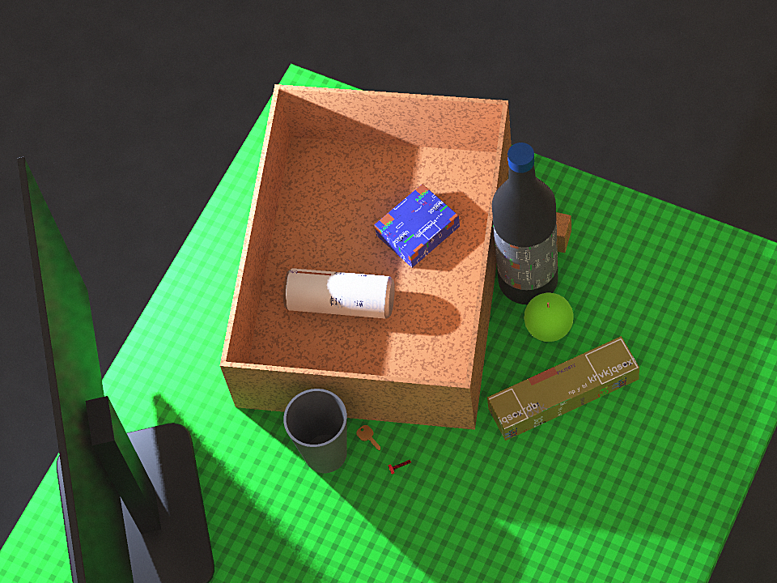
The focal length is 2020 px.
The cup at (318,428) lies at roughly 2.5 m from the camera.
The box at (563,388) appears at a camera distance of 2.4 m.
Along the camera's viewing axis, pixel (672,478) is 2.4 m out.
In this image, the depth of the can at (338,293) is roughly 2.5 m.
